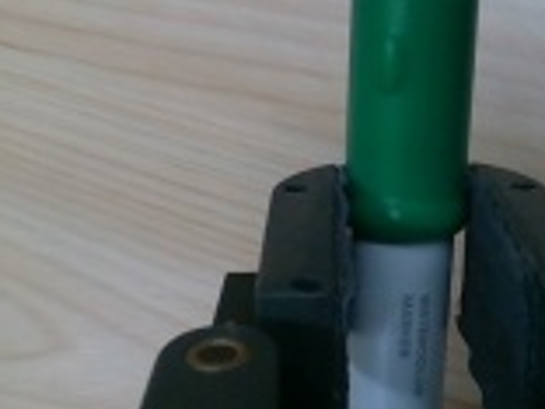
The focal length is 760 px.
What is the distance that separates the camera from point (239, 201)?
5.94 inches

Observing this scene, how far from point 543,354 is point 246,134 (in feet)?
0.29

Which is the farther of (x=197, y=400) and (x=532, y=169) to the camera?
(x=532, y=169)

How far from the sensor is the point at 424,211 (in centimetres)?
9.1

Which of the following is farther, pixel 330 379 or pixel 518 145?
pixel 518 145

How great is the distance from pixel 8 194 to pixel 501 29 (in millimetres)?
105

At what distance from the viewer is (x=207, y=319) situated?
15.0cm

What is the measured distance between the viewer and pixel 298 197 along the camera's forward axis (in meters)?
0.10

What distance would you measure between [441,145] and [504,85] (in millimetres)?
60

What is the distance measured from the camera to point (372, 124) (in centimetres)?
9.0

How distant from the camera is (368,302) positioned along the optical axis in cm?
9.3

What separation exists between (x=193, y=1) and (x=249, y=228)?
1.92 inches

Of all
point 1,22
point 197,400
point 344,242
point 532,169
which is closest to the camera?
point 197,400

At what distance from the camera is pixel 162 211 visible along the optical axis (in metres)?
0.15

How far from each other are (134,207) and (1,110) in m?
0.04

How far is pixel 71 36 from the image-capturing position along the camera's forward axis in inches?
6.40

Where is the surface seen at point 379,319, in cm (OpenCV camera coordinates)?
(1.3, 1.4, 9.3)

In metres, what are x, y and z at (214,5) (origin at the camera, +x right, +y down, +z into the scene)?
(-0.012, -0.041, 0.156)

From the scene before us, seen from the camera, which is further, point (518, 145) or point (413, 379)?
point (518, 145)

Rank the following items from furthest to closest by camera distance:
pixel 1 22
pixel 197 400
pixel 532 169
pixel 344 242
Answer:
pixel 1 22
pixel 532 169
pixel 344 242
pixel 197 400

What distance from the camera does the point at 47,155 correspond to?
16.1cm

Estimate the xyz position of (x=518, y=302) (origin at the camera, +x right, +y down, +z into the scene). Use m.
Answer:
(0.025, 0.010, 0.077)

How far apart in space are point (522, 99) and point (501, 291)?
2.69 inches
